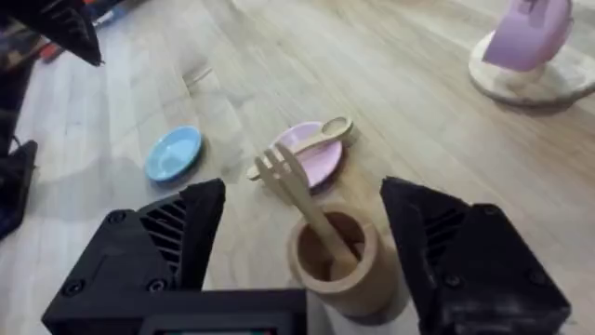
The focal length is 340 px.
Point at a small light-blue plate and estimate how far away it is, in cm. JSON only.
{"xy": [172, 153], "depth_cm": 41.3}
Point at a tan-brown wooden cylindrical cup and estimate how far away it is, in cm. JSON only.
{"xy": [364, 287], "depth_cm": 19.3}
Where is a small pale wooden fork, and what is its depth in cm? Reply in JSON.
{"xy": [299, 197], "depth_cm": 21.6}
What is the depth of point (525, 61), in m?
0.225
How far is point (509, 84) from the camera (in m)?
0.274
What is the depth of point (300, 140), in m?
0.338
